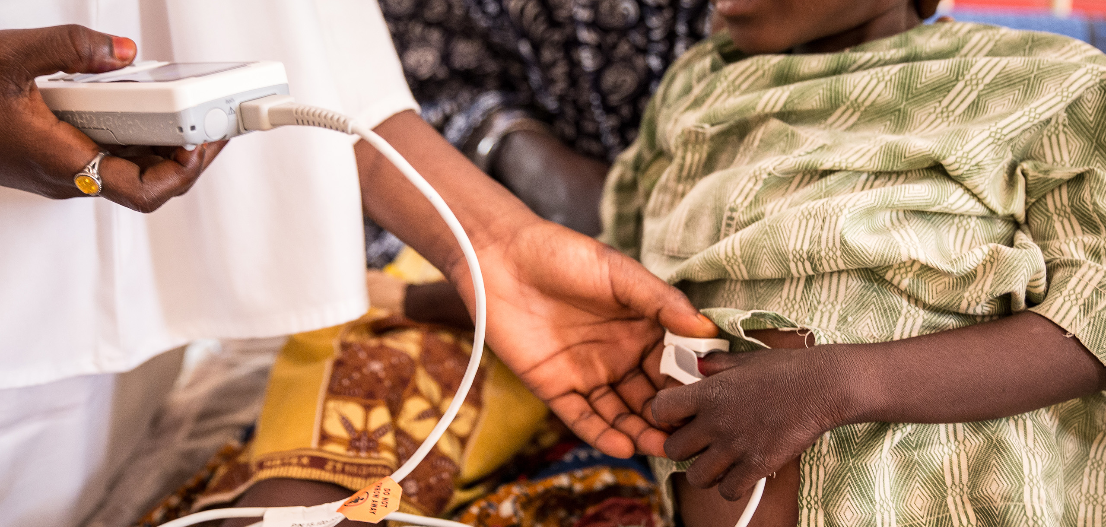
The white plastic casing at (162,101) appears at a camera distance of 40.9 cm.
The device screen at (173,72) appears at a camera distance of 44.6 cm.
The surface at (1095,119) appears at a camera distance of 51.9 cm.
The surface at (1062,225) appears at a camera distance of 51.4 cm.
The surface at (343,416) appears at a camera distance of 63.6 cm.
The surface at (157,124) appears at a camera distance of 41.8 cm.
